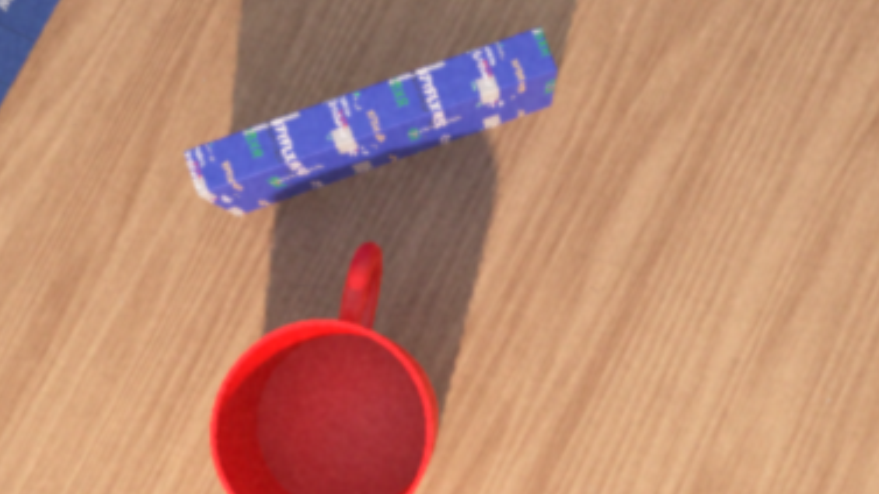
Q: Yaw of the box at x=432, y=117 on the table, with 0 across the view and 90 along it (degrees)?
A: 19
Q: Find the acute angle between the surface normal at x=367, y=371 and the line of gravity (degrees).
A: 0
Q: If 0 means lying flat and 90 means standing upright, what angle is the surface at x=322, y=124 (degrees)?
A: 0
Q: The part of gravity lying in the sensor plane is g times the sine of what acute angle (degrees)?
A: 5
